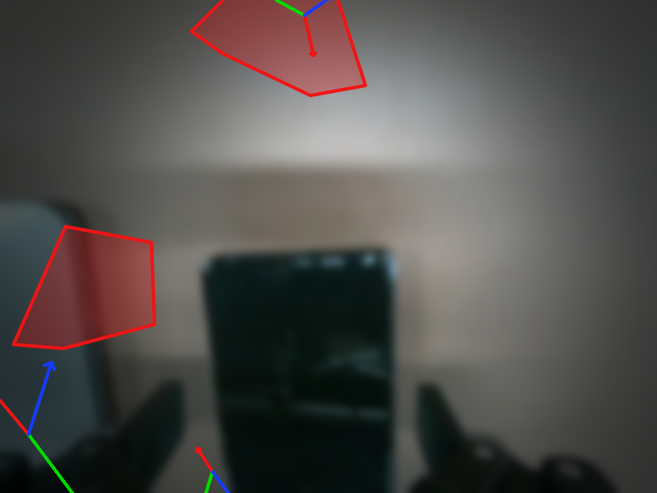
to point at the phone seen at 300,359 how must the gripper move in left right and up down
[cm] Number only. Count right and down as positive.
[-0.1, -2.0]
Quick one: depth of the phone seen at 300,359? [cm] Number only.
14.6
